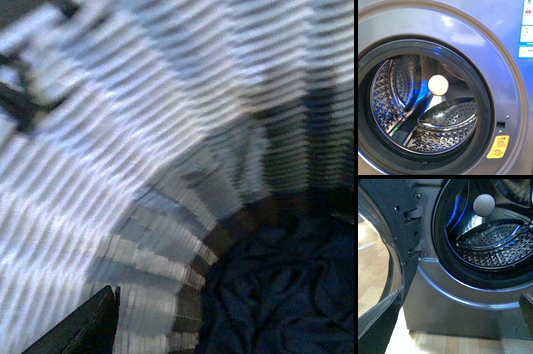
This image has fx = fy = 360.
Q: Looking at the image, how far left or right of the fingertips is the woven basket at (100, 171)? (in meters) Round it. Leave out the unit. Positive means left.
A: 0.08
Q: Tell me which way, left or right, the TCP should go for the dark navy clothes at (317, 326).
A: right
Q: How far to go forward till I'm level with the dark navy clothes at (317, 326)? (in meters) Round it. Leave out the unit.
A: 0.18
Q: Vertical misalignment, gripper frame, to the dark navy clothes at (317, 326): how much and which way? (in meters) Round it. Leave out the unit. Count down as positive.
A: 0.21
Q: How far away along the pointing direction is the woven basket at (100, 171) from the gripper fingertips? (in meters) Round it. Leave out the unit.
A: 0.12
